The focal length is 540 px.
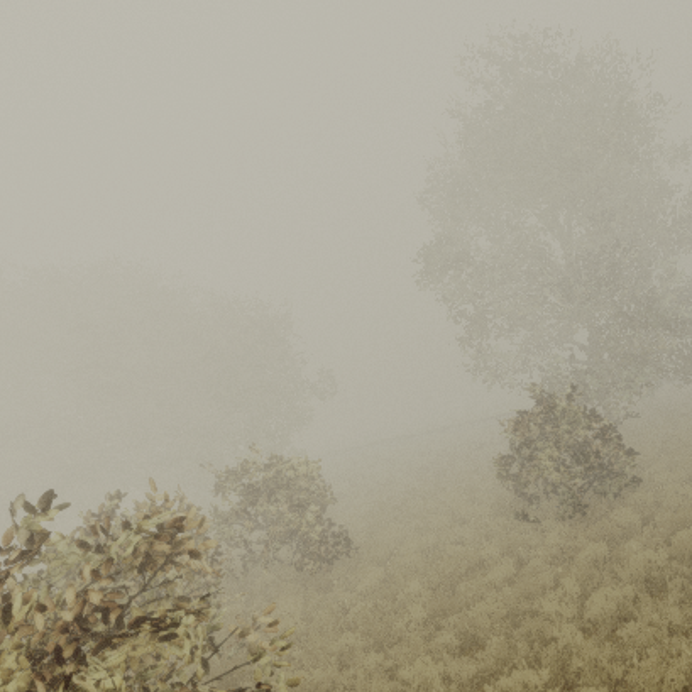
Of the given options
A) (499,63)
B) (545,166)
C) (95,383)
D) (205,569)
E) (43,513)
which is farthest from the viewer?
(95,383)

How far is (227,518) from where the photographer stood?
13.7 meters

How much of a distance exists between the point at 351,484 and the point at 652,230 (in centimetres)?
1910

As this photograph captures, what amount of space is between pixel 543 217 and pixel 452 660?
21941mm

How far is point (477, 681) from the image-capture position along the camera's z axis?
22.5 feet

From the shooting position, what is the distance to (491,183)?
26.3m

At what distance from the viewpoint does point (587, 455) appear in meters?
11.7

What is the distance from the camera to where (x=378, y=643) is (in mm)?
8842

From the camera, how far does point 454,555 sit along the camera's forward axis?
36.5 feet

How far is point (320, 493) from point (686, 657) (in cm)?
941

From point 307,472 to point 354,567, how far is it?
2.66m

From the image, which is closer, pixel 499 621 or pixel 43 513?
pixel 43 513

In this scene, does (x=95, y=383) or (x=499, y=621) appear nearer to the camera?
(x=499, y=621)

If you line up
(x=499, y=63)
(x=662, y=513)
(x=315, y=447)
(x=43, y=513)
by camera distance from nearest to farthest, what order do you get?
(x=43, y=513)
(x=662, y=513)
(x=499, y=63)
(x=315, y=447)

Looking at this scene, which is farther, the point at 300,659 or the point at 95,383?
the point at 95,383

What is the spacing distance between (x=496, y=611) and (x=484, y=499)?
27.5 ft

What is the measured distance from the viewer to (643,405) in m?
26.9

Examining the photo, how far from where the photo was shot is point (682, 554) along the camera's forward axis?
873 cm

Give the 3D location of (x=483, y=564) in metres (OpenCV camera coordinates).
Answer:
(2.96, 4.68, 11.06)
